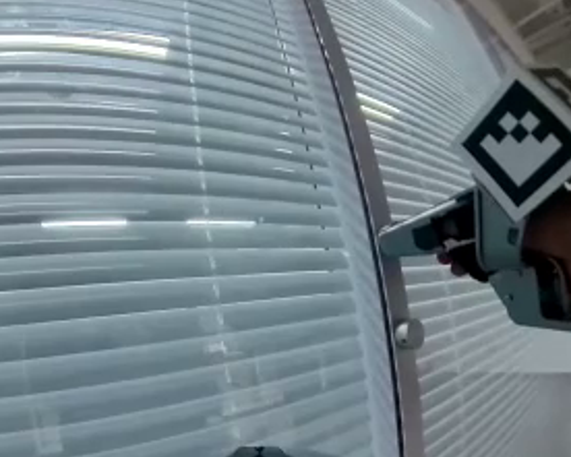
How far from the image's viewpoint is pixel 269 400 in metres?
0.219

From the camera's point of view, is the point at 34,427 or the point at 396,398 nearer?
the point at 34,427

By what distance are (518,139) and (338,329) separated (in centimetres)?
20.5

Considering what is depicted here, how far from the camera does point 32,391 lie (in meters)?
0.138

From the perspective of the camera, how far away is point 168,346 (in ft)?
0.645

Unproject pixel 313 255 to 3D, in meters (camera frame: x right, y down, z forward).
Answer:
(0.026, 0.025, 0.292)

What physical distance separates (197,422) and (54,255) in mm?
154

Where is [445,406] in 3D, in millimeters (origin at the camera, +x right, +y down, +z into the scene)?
(214, 218, 338)

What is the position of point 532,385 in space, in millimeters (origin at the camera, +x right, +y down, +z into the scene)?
(547, 306, 528)

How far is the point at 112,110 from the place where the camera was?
23.8 centimetres

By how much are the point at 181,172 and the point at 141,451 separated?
21.4 cm

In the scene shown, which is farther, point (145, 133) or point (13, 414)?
point (145, 133)

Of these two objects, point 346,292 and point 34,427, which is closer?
point 34,427

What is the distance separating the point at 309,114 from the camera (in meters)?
0.355

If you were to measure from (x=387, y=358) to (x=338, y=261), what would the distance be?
0.358ft

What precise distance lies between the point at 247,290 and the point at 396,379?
175mm

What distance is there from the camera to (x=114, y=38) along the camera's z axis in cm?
26.3

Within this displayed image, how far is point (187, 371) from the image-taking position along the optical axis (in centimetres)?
19.6

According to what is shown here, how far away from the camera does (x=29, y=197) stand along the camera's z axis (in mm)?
182

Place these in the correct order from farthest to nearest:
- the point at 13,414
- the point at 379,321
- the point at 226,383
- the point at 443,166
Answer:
the point at 443,166
the point at 379,321
the point at 226,383
the point at 13,414

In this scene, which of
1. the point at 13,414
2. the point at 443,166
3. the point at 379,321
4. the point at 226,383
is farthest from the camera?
the point at 443,166

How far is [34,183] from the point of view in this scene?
186 mm

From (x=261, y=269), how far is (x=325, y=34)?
348 millimetres
